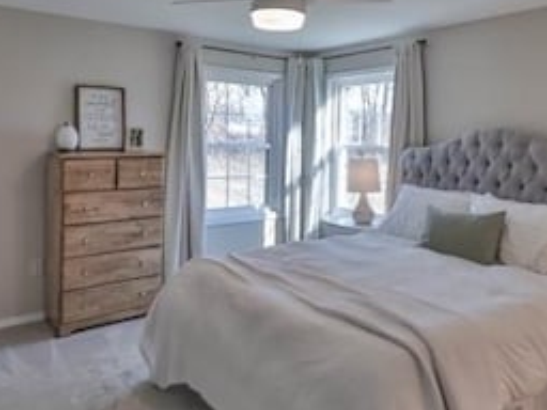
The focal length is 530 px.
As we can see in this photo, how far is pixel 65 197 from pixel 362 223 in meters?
2.40

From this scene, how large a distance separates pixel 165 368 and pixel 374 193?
2444mm

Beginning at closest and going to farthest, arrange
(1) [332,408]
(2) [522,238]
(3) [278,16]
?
(1) [332,408], (3) [278,16], (2) [522,238]

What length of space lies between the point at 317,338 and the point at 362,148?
10.7 ft

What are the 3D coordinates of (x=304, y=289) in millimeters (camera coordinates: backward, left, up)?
(-2635, -160, -395)

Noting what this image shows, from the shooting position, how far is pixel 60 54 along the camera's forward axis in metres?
4.11

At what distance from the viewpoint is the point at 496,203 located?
11.2 feet

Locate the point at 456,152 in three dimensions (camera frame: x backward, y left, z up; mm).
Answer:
(-4019, -1424, 421)

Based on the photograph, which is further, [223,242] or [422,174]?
[223,242]

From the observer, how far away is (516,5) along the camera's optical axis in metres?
3.47

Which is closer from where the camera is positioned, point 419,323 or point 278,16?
point 419,323

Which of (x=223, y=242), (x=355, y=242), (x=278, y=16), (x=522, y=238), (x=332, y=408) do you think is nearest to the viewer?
(x=332, y=408)

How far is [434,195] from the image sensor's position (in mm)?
3866

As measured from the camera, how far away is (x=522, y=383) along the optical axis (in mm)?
2275

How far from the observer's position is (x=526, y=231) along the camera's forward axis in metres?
3.10

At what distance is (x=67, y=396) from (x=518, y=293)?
2445 millimetres

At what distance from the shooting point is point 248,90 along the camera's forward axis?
5.30 meters

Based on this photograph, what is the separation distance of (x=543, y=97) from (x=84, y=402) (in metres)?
3.46

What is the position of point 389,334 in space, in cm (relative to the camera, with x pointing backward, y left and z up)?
(-207, -45, -48)

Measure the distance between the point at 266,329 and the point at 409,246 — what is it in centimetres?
156

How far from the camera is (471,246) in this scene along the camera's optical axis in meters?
3.18

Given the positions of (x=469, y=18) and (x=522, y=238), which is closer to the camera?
(x=522, y=238)

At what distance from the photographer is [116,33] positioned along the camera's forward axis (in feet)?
14.3
